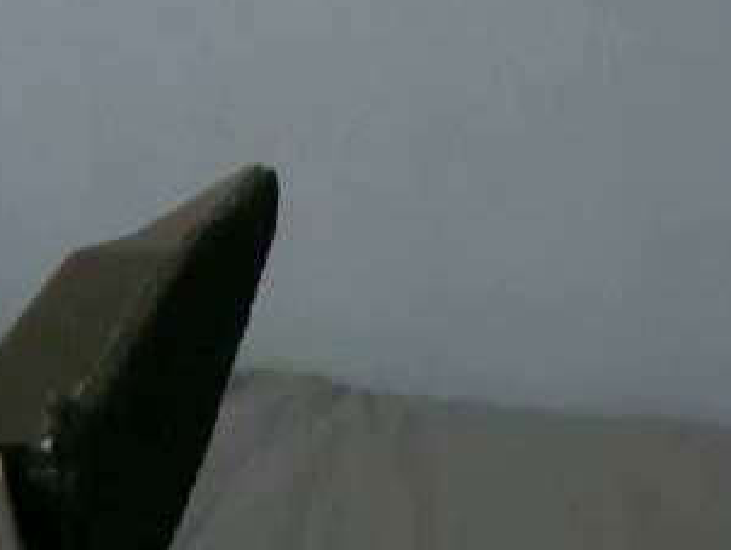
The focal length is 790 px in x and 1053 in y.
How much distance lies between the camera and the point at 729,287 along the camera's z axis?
655 mm

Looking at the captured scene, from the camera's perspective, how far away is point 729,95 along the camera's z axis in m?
0.602

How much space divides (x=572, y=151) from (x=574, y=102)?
1.31 inches

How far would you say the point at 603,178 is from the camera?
66.2 centimetres

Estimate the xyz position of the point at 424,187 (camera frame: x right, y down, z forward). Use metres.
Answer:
(0.057, -0.060, 0.723)

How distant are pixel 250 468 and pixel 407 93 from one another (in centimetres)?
27.1

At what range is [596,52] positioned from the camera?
0.629 metres

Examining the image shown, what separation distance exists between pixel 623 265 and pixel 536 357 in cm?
11.1

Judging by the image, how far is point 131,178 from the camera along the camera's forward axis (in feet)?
2.729

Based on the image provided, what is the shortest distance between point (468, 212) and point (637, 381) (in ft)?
0.655

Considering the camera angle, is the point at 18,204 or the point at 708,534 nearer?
the point at 708,534

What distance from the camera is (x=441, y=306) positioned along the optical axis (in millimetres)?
756

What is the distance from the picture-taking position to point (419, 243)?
0.743m

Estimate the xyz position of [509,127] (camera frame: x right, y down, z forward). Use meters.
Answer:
(0.127, -0.097, 0.677)

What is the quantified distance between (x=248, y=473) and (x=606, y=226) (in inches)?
13.34

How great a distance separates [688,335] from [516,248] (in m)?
0.169

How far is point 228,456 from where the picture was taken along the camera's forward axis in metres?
0.689

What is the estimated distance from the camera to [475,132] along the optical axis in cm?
68.9

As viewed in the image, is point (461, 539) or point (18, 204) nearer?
point (461, 539)

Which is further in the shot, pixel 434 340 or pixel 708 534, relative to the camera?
pixel 434 340

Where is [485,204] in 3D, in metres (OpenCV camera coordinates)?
(0.110, -0.048, 0.708)
